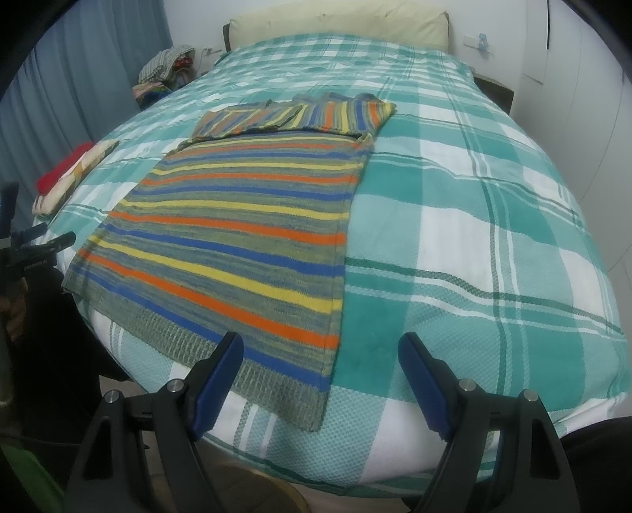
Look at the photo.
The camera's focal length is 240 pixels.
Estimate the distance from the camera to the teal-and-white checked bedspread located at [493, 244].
18.0 cm
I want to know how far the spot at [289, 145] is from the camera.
30.2 cm
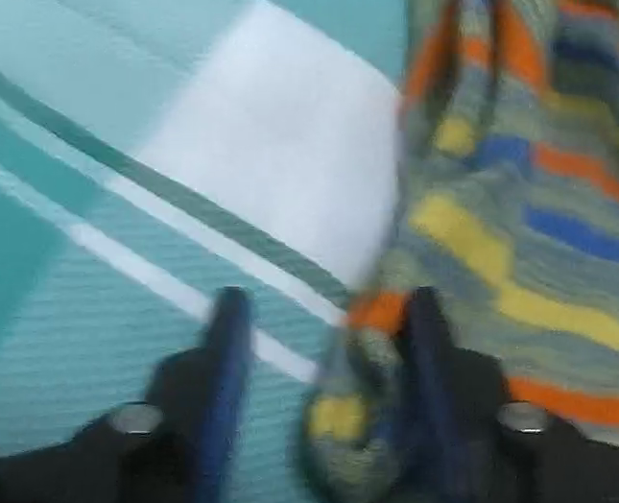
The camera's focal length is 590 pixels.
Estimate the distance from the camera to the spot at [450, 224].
14.6 cm
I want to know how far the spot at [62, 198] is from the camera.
12.7 cm
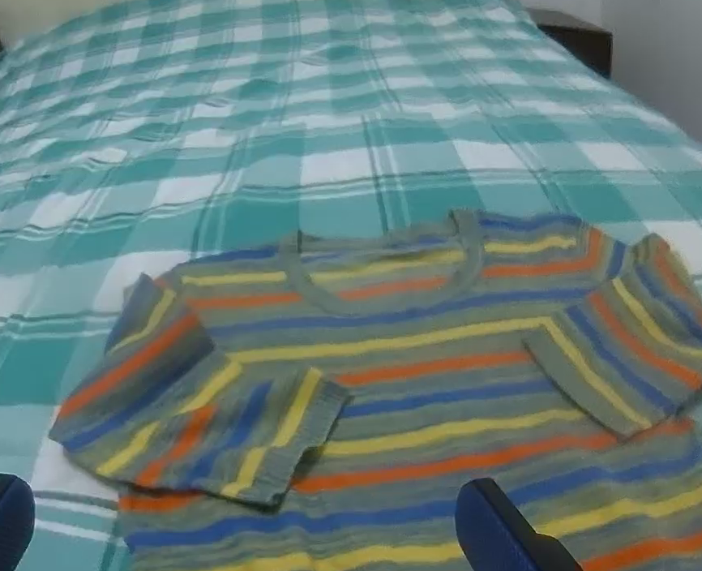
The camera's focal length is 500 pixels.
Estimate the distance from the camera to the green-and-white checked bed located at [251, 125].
70.4 cm
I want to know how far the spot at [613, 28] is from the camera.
158.9 cm
